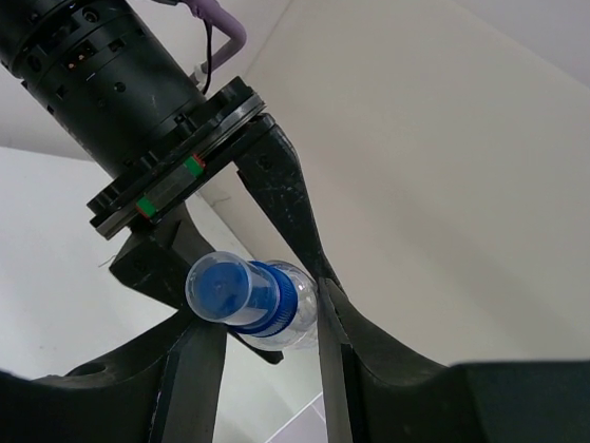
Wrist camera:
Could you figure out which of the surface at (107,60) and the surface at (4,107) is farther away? surface at (4,107)
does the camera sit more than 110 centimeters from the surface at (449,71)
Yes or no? no
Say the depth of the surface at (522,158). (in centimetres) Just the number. 63
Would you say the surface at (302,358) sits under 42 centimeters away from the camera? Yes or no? no
